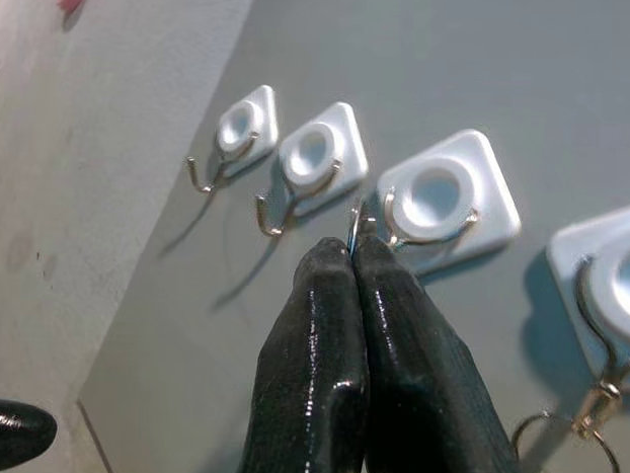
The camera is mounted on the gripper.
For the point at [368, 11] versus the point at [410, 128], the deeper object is the point at [368, 11].
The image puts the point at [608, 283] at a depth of 10.2 centimeters.
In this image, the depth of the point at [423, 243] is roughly 13.8 centimeters.
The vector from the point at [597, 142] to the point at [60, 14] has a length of 66.8 centimeters.
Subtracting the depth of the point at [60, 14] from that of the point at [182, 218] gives -30.4 centimeters.
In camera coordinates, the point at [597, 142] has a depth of 11.4 centimeters.
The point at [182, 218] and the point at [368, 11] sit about 15.0 centimeters from each other.
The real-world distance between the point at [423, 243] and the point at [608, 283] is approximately 5.3 centimeters.
